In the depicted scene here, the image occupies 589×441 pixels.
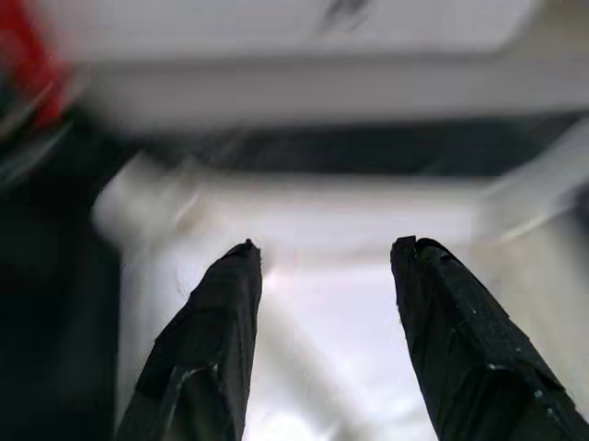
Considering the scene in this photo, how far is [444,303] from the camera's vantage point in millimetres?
72

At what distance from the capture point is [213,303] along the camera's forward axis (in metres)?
0.074

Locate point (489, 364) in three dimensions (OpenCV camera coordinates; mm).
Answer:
(30, 23, 59)

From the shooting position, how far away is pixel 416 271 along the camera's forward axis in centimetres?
8.6

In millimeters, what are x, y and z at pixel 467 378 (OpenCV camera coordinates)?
(29, 27, 64)

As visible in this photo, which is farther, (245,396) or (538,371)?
(245,396)

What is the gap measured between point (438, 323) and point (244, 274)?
4.2 centimetres

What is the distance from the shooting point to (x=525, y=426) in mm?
57

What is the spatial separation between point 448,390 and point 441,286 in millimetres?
19

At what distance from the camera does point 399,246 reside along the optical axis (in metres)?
0.101

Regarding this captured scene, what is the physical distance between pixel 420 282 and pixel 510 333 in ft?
0.072

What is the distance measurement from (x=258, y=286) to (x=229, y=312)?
0.026m

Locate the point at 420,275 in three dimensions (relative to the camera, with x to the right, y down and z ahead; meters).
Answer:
(0.028, 0.013, 0.084)

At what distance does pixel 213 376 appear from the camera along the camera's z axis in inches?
2.41

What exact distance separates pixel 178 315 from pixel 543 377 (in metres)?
0.063

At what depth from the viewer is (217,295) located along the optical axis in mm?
76

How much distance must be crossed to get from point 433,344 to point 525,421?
0.021m

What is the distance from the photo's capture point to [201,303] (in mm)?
74

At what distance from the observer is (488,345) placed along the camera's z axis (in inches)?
2.42
